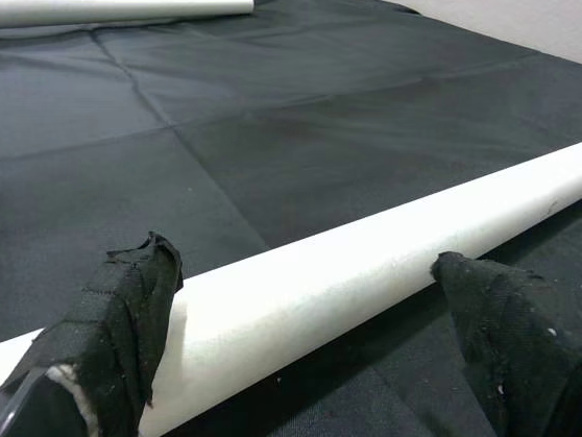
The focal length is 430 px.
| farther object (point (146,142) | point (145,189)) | point (146,142) |
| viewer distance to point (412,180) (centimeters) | 25.0 |
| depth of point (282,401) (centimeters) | 13.5 |
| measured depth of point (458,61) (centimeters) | 48.6 |
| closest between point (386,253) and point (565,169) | point (386,253) |
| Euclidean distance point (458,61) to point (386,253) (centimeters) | 42.0 |
